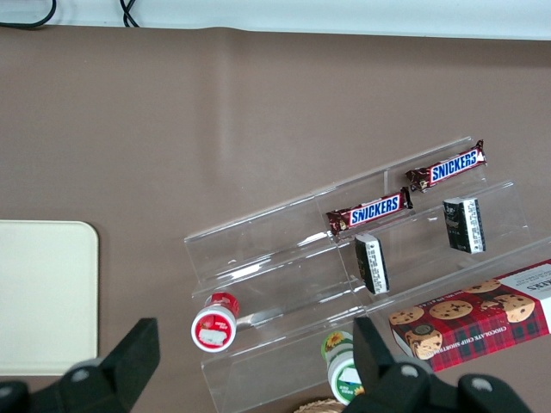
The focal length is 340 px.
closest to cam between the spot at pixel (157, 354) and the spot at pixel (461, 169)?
It's the spot at pixel (157, 354).

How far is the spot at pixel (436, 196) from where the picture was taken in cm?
It's 58.8 centimeters away.

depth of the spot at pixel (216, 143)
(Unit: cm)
Maybe 58.1 centimeters.

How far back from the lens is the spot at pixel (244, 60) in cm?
The depth is 58.1 centimeters.

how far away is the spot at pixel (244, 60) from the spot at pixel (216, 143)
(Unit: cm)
About 14.8 centimeters.

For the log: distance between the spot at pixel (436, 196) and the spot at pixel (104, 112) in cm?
Around 57.6 centimeters, point to point.

